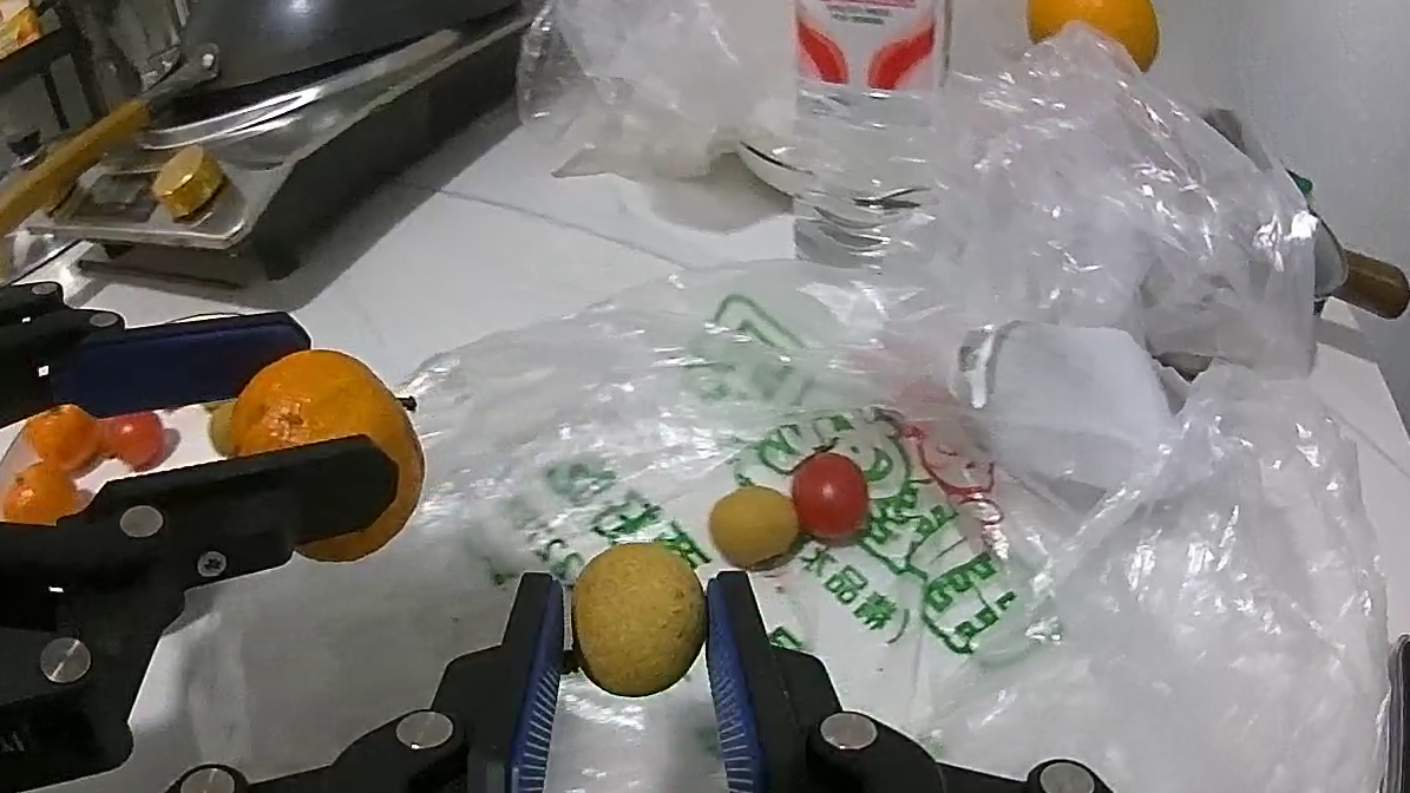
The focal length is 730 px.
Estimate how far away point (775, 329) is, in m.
0.25
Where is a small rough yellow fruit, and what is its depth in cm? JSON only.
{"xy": [638, 621], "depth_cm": 11.1}
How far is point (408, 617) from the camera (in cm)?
22.2
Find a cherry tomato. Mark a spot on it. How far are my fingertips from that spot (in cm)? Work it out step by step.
Where the fingertips would meet: pixel (637, 601), depth ≈ 12.9 cm
Cherry tomato: pixel (830, 492), depth ≈ 22.0 cm
Forward = object depth - fingertip depth = 22.0 - 12.9 = 9.1 cm
Right of the fingertips ≈ 6.1 cm
Down from the fingertips ≈ -0.8 cm
Total distance = √(forward² + right² + down²) = √(9.1² + 6.1² + (-0.8)²) = 11.0 cm
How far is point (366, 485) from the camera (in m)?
0.12
